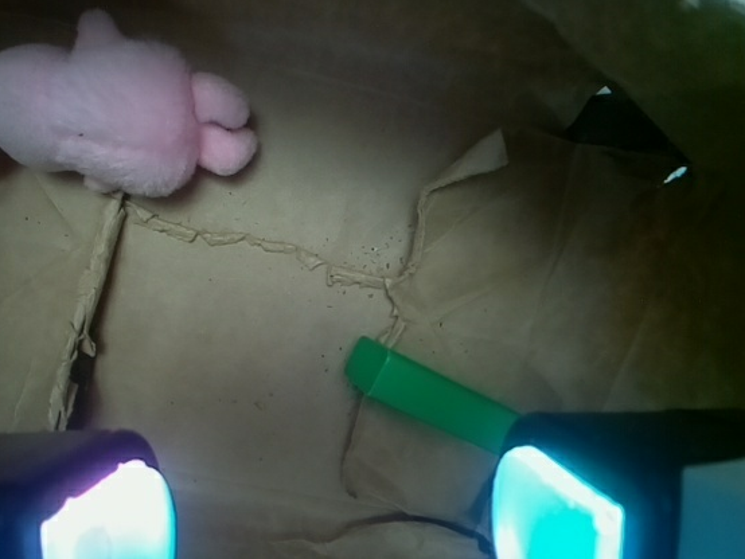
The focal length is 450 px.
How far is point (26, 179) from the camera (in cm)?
15.7
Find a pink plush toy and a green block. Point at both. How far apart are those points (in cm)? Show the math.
Pink plush toy: pixel (97, 113), depth ≈ 11.8 cm
Green block: pixel (429, 395), depth ≈ 13.7 cm
Gap across the image ≈ 12.5 cm
Depth gap = 13.7 - 11.8 = 1.9 cm
Distance = sqrt(gap across the image^2 + depth gap^2) = sqrt(12.5^2 + 1.9^2) = 12.6 cm
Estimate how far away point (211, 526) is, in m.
0.173
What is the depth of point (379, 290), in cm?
17.0
